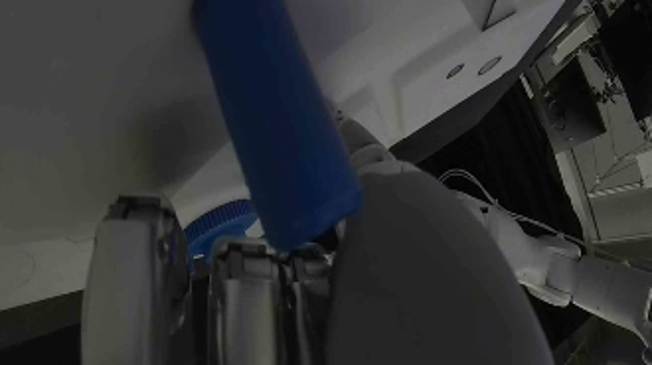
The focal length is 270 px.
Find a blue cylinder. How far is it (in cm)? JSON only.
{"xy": [301, 178], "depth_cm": 3.3}
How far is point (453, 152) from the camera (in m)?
1.315
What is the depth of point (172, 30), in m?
0.037
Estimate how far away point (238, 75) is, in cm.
3.5
